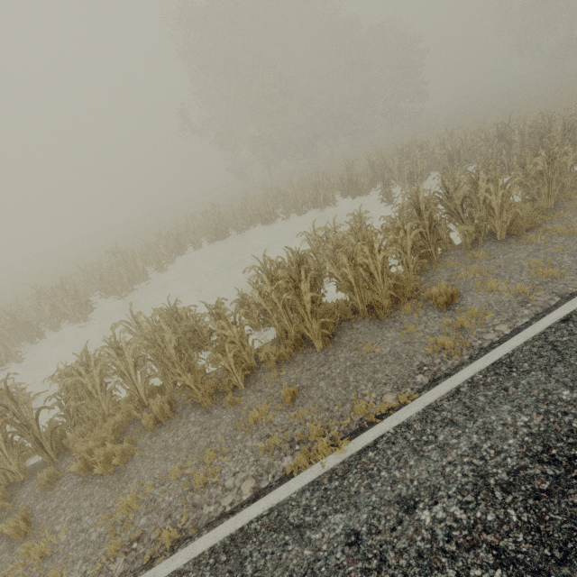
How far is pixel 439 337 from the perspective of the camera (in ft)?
16.0

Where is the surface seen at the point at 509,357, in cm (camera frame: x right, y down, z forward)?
(318, 99, 414)

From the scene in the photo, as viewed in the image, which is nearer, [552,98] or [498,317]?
[498,317]

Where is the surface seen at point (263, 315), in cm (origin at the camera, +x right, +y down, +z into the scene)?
(-66, 71, 770)

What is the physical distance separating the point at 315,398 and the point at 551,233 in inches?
274

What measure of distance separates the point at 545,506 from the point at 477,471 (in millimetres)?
545

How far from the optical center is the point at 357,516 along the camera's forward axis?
3.04 m

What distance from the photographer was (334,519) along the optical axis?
3.09m

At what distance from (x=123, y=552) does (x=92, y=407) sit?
3083mm

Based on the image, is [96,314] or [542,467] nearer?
[542,467]

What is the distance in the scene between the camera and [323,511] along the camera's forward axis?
3.19 meters

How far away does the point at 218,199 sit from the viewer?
34.9 m

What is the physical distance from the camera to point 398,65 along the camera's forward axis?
3334 cm

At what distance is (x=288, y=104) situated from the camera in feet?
105

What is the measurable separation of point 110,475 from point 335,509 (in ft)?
12.7

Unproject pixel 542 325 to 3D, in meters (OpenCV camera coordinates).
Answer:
(3.93, 0.57, 4.47)

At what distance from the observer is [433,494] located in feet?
9.80

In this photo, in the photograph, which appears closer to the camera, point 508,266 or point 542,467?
point 542,467

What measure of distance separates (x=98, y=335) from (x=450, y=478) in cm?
1319

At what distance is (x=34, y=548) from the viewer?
4.08m

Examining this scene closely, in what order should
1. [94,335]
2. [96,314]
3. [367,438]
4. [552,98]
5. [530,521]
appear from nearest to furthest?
1. [530,521]
2. [367,438]
3. [94,335]
4. [96,314]
5. [552,98]

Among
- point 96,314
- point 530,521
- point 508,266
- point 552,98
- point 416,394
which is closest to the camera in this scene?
point 530,521
